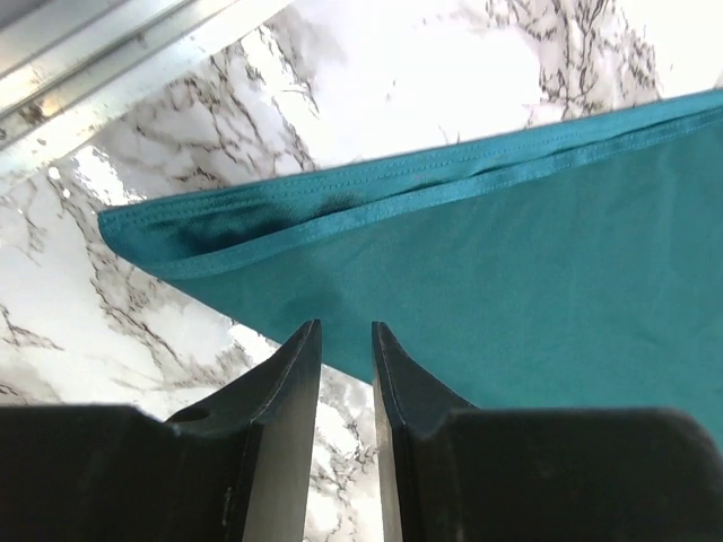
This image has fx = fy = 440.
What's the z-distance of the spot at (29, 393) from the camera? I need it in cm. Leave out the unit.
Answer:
18.5
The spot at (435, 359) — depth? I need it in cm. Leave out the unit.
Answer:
22.9
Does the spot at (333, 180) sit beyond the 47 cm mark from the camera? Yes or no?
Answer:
no
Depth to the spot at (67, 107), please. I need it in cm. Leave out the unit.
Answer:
15.7
